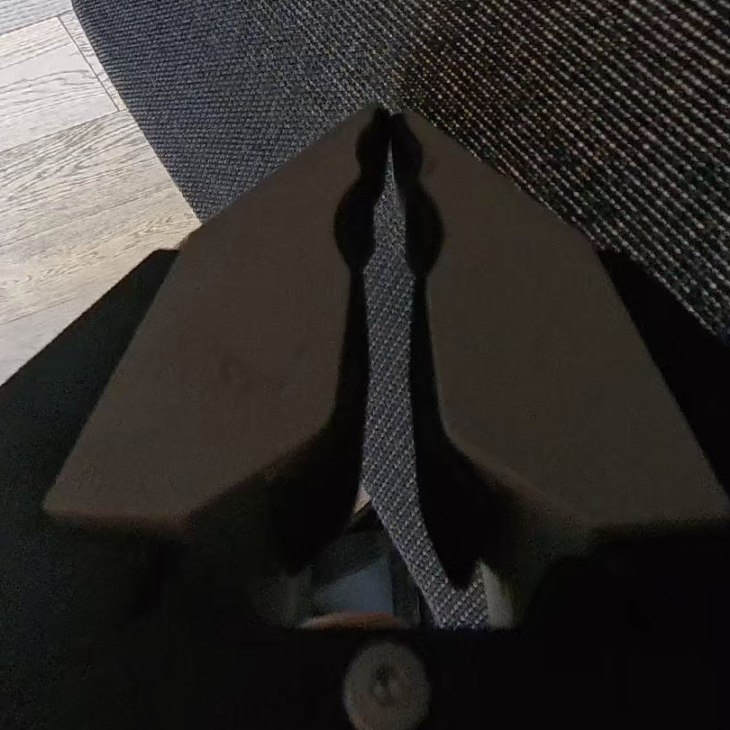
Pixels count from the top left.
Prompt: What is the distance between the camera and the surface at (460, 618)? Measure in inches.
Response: 6.1 in

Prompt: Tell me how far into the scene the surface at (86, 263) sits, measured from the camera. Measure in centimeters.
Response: 126.1 cm

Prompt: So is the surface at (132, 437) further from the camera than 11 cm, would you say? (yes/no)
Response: no

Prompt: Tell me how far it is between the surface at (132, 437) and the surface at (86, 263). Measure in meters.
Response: 1.282 m

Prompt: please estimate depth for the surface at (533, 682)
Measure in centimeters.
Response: 5.7 cm

